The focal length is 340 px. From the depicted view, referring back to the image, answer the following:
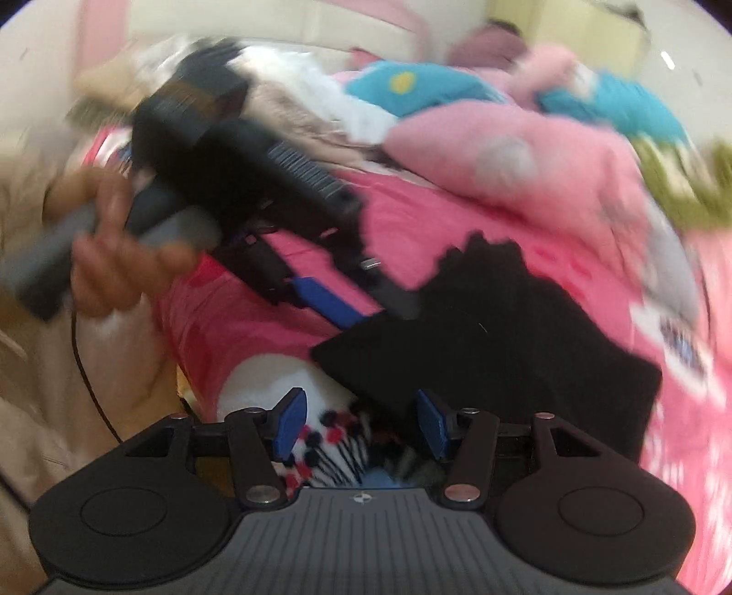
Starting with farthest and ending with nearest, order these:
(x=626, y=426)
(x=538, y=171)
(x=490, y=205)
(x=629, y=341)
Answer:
(x=490, y=205)
(x=538, y=171)
(x=629, y=341)
(x=626, y=426)

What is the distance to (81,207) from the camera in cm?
11.8

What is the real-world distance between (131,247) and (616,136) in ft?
2.06

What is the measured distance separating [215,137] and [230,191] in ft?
0.09

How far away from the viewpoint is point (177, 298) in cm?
23.5

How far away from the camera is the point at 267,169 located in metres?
0.12

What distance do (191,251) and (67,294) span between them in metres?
0.07

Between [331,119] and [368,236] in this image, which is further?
[331,119]

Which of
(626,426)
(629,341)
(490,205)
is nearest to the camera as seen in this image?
(626,426)

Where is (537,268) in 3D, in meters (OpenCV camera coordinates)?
(0.223, -0.060, 0.396)

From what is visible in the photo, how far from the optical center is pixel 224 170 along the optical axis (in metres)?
0.13

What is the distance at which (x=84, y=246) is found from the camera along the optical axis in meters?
0.11

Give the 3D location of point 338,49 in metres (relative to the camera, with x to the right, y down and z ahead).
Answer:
(-0.087, -0.968, 0.968)

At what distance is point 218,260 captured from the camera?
197 millimetres

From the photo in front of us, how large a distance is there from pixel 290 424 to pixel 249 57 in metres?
0.60

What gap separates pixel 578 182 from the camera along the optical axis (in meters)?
0.40

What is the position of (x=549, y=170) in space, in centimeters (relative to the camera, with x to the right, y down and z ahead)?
(27.1, -21.2, 41.3)

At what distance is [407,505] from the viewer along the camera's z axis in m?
0.06

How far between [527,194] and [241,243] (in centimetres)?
42.9

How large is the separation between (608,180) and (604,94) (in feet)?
0.89

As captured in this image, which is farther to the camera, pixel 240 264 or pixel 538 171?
pixel 538 171

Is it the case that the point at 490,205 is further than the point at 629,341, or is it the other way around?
the point at 490,205

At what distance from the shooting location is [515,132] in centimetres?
42.7
